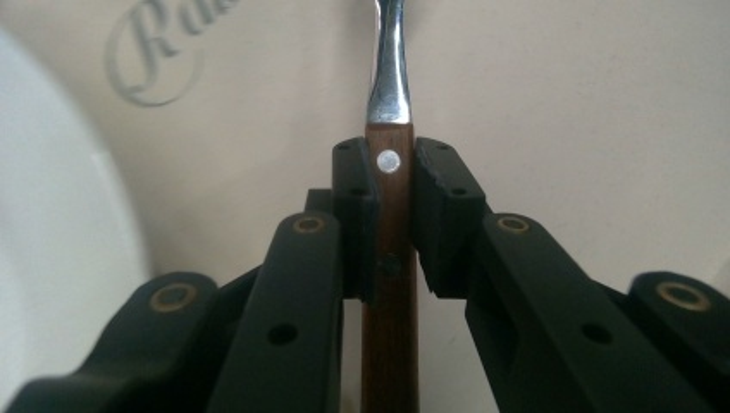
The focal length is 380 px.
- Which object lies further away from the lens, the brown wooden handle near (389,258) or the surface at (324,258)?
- The brown wooden handle near (389,258)
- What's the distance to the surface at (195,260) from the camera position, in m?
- ~0.120 metres
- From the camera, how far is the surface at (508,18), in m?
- ~0.142 metres
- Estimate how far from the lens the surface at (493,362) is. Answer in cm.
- ~7.5 centimetres
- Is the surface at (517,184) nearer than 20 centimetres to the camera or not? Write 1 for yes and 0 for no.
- 1
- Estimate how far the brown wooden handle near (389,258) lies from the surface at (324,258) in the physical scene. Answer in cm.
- ~3.4 centimetres
